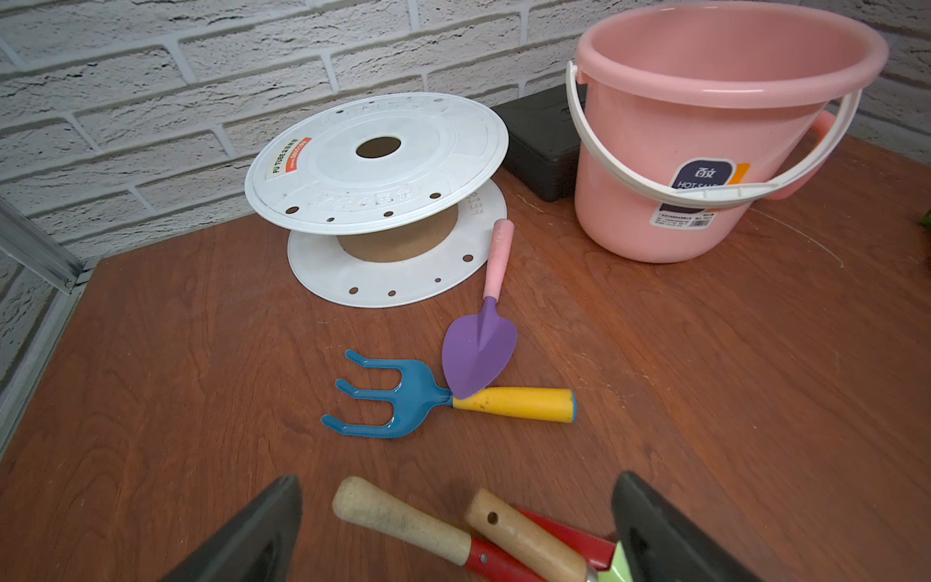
How far should the end effector advance along its axis to be level with the purple trowel? Give it in cm. Round it.

20

30 centimetres forward along the gripper axis — would that still leave it short of the round pink plastic bucket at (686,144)? True or false?

false

Relative to my gripper, is the round pink plastic bucket on the left or the right?

right

How much up-down offset separates the round pink plastic bucket from the TCP's approach line in the tool frame? Give it in cm. Round it.

7 up

